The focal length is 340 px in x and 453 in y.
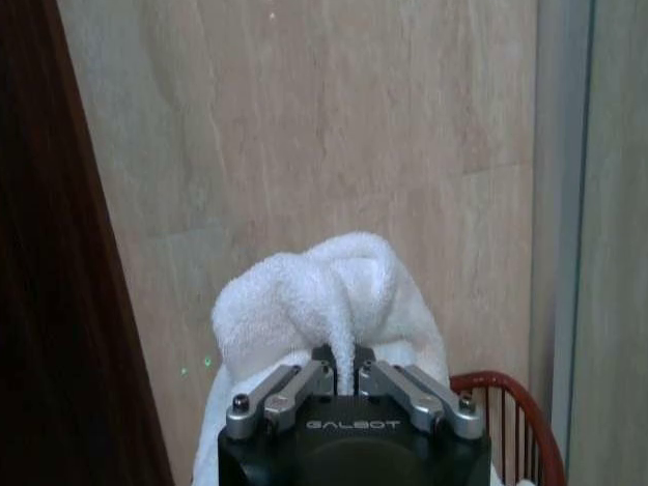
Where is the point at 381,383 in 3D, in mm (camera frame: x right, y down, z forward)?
(27, 50, 160)

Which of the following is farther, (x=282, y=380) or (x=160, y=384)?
(x=160, y=384)

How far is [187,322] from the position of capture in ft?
1.480

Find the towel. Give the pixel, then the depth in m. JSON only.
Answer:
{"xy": [321, 292], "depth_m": 0.192}

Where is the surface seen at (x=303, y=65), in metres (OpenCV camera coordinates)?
(-0.025, -0.156, 0.395)

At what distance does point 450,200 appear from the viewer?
434 mm

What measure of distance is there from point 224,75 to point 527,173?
15.30 inches

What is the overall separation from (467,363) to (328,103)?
0.333m

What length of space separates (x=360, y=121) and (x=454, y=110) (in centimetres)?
11.7

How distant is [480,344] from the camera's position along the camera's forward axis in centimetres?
47.4

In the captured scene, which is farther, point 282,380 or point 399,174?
point 399,174

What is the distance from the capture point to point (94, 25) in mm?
376

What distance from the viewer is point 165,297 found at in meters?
0.444

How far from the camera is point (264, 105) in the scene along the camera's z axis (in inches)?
15.83

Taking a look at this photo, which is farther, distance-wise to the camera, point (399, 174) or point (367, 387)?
point (399, 174)

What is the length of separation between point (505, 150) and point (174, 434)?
539mm

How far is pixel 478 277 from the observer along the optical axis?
0.455 meters

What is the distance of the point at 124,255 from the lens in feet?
1.410
